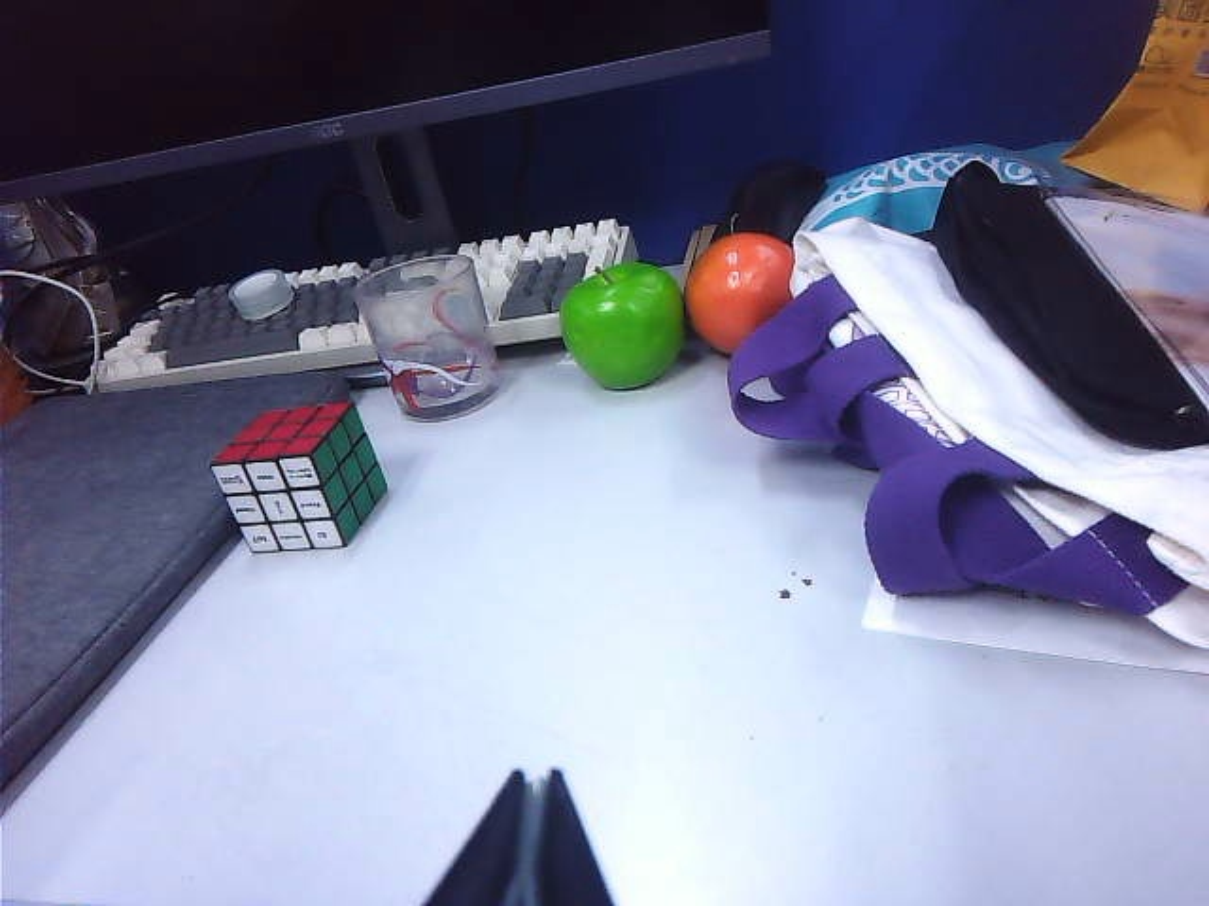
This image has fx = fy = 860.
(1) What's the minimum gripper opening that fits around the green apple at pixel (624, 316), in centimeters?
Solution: Somewhere near 7.4 centimeters.
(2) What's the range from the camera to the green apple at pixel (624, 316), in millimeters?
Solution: Approximately 511 millimeters.
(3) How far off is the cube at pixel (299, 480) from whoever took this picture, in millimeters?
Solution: Its depth is about 432 millimeters.
